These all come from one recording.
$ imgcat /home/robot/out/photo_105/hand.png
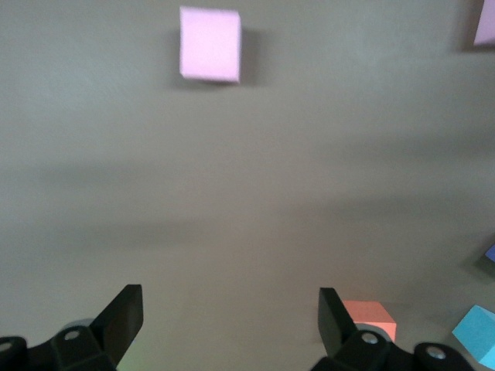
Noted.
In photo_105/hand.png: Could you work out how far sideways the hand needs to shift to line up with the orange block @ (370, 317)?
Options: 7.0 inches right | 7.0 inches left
7.0 inches right
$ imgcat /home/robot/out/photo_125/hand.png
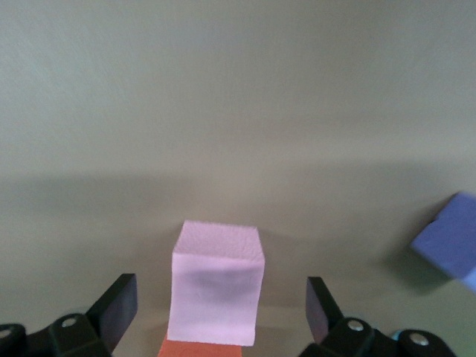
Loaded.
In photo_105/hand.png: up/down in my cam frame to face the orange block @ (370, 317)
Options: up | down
down
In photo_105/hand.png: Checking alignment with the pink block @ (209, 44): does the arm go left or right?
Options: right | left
left
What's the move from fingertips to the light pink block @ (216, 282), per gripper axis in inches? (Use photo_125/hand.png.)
0.2 inches left, 0.0 inches up, 0.4 inches forward
